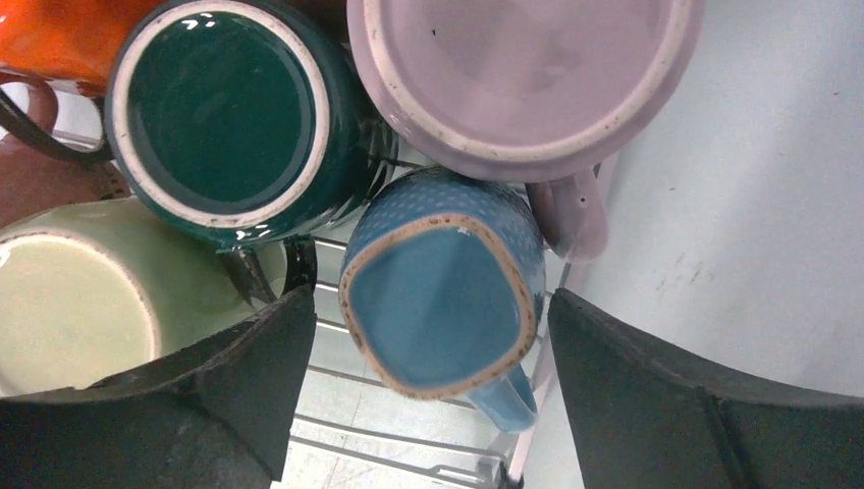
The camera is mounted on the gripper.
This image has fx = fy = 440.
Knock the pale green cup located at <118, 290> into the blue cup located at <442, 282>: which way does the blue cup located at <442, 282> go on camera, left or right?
right
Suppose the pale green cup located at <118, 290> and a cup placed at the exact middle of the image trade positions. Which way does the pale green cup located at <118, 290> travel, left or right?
right
